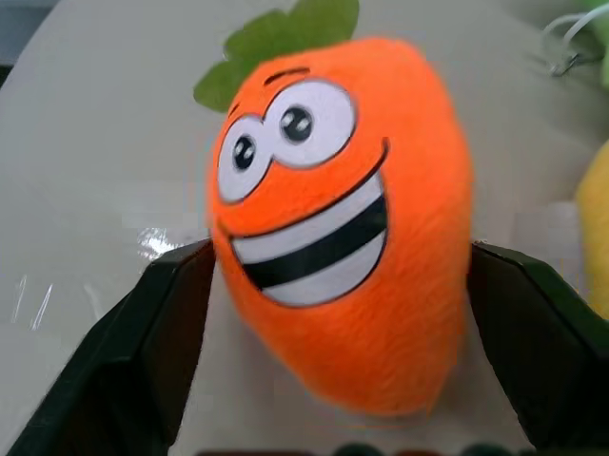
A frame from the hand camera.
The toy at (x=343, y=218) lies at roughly 8cm from the camera.
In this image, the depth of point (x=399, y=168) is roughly 8cm.
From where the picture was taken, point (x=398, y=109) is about 8cm away.
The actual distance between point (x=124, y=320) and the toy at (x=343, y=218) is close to 5cm.
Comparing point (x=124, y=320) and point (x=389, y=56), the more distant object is point (x=389, y=56).
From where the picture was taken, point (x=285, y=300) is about 9cm away.
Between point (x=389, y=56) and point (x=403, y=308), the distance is 6cm.
